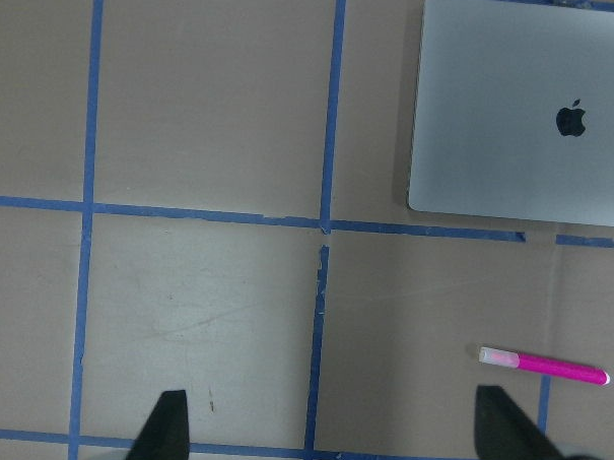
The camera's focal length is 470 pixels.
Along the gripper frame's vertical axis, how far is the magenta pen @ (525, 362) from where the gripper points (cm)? Down: 11.0 centimetres
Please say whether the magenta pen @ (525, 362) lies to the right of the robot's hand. Yes
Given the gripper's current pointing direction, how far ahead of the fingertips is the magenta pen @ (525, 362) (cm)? 30.5 centimetres
